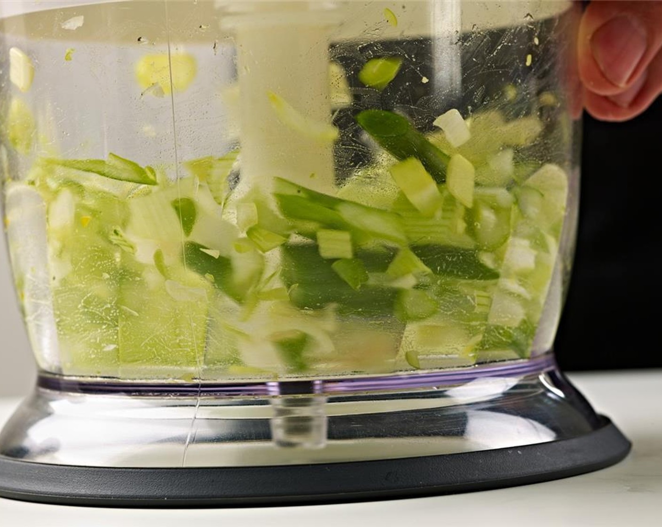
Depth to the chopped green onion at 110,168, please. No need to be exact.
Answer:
The chopped green onion at 110,168 sits about 35 centimetres away.
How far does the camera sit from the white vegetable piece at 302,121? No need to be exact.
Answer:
That's 33 centimetres.
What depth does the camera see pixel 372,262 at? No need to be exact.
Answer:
Approximately 34 centimetres.
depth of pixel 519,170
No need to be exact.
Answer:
36 centimetres or so.
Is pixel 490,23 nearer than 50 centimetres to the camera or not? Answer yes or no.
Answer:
Yes
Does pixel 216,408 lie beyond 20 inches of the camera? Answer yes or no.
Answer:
No
